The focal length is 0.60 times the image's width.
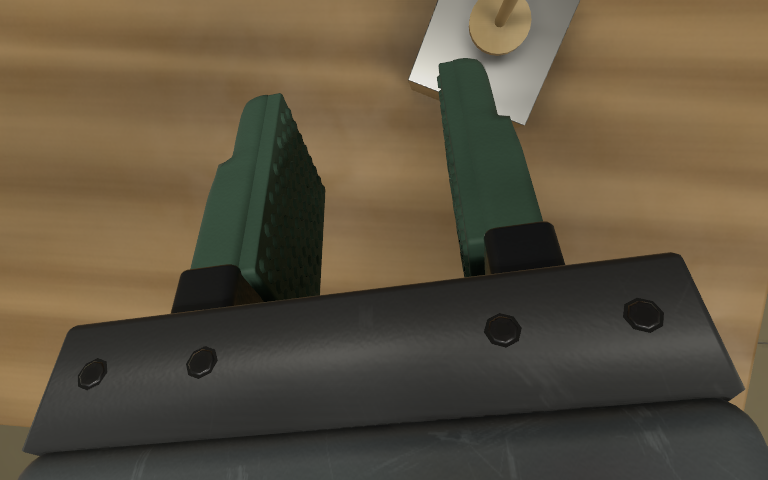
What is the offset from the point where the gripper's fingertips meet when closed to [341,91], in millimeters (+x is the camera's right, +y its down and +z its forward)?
(-20, -50, 120)

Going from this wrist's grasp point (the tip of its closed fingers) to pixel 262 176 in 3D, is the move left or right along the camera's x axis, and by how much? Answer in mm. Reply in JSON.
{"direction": "left", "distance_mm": 23}

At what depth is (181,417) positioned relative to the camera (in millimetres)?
64

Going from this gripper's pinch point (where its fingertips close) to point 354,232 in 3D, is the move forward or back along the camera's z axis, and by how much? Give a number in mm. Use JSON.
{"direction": "forward", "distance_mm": 134}

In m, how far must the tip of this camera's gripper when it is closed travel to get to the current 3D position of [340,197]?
0.132

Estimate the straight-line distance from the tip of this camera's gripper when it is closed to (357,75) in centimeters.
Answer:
13.1

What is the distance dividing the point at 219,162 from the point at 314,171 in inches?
5.87

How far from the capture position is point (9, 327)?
29.6 cm

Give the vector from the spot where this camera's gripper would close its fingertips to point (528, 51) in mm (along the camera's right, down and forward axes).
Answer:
(65, -52, 74)

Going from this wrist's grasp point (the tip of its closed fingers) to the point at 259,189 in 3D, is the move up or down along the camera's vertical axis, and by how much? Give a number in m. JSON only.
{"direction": "down", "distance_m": 0.018}

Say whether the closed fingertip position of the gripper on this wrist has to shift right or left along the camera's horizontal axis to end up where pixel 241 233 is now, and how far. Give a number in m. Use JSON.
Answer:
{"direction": "left", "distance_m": 0.025}

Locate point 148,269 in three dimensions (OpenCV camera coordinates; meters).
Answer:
(-0.139, 0.017, 0.279)

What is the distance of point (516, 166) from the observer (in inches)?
3.42

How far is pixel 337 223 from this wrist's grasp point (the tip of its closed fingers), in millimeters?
137

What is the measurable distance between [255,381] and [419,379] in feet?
0.075

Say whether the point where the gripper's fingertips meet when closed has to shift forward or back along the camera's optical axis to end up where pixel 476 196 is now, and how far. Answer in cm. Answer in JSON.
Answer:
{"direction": "back", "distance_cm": 4.3}

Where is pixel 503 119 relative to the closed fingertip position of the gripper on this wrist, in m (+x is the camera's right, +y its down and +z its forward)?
(0.027, 0.004, -0.033)

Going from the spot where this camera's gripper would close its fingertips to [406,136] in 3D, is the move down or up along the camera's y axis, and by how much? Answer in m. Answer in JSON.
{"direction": "up", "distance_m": 0.026}

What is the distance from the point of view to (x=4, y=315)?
29.5 centimetres

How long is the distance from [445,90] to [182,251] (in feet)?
0.717
